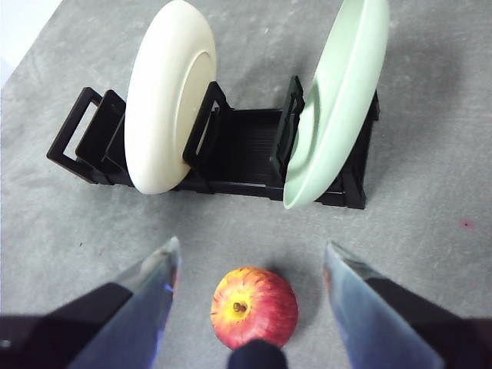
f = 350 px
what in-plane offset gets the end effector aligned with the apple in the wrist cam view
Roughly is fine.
Right 3 mm, down 116 mm
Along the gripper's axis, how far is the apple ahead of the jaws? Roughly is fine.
102 mm
